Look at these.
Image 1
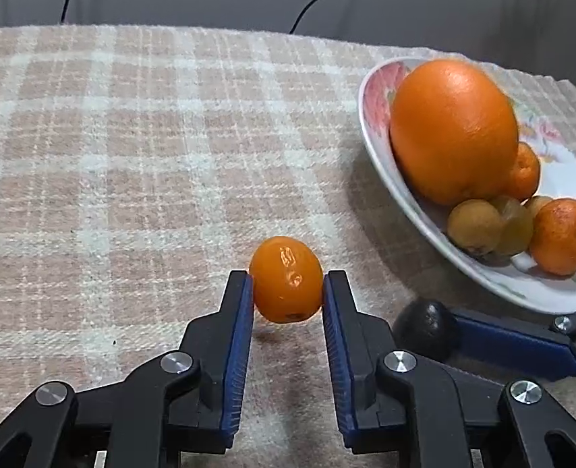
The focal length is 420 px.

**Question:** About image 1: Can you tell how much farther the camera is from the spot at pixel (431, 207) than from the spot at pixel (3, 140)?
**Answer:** 4.6cm

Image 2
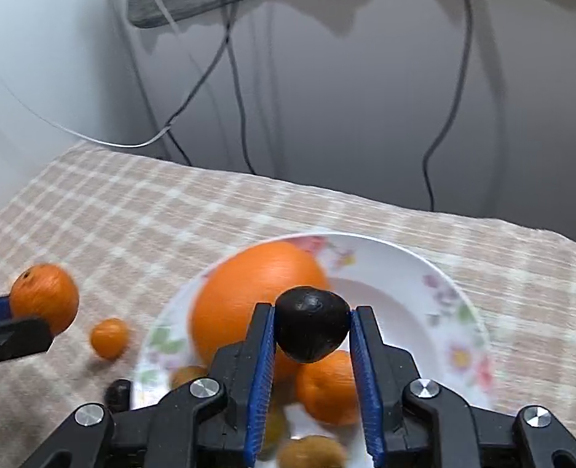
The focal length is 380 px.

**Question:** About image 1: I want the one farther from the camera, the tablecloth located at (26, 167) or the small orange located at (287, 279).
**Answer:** the tablecloth

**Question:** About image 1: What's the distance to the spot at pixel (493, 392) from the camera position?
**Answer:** 7.7cm

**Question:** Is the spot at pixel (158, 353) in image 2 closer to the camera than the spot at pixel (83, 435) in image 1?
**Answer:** no

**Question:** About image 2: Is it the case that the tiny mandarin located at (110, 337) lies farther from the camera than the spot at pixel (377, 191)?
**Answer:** no

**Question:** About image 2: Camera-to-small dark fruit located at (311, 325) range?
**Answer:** 11.2cm

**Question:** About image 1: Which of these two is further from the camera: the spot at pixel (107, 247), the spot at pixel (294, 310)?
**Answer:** the spot at pixel (107, 247)

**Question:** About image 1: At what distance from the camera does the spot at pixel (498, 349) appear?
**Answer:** 13.0cm

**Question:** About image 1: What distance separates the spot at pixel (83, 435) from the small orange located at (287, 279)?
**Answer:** 7.3cm

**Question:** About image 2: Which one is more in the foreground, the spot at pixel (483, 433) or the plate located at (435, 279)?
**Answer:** the spot at pixel (483, 433)

